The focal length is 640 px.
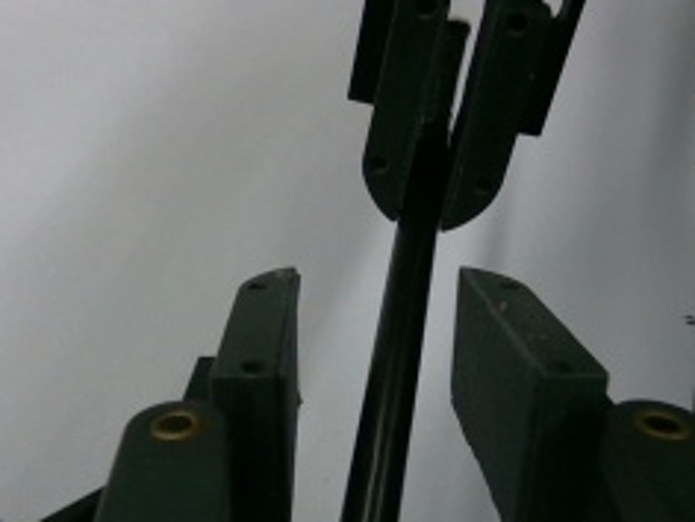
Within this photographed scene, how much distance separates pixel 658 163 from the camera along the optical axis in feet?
0.705

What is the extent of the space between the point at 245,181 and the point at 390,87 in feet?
0.364

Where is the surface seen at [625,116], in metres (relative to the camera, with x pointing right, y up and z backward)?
(0.098, 0.051, -0.230)

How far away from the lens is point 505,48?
10.3 cm

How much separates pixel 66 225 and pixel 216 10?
0.418 ft

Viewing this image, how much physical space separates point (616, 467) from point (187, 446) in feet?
0.141

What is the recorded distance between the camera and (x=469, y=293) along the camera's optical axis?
3.74 inches

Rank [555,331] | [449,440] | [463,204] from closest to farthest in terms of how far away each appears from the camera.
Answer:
[555,331] → [463,204] → [449,440]

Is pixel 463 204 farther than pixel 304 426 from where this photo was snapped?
No

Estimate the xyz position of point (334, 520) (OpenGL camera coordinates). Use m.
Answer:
(-0.003, -0.060, -0.145)

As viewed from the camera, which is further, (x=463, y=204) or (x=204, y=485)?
(x=463, y=204)

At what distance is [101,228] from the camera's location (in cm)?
20.2

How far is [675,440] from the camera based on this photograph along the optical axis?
0.064 meters

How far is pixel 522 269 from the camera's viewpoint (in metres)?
0.189

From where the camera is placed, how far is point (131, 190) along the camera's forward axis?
0.212 m

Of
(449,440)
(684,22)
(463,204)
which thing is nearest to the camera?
(463,204)

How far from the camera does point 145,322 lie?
18.0 cm

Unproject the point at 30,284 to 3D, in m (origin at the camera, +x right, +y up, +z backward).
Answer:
(-0.096, -0.007, -0.189)

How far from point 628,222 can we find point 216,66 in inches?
6.40

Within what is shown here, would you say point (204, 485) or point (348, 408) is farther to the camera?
point (348, 408)

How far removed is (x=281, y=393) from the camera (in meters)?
0.075

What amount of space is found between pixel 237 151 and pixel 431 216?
0.392 ft

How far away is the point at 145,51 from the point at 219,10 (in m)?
0.040
